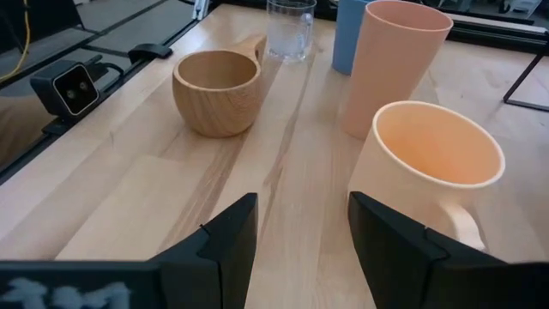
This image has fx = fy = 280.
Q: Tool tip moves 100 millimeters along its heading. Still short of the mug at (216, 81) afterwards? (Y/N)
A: Y.
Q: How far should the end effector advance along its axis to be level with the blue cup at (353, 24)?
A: 314 millimeters.
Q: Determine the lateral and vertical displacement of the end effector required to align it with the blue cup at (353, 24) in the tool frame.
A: Right: 94 millimeters and up: 91 millimeters.
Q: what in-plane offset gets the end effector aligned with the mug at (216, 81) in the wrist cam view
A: Left: 81 millimeters and up: 23 millimeters.
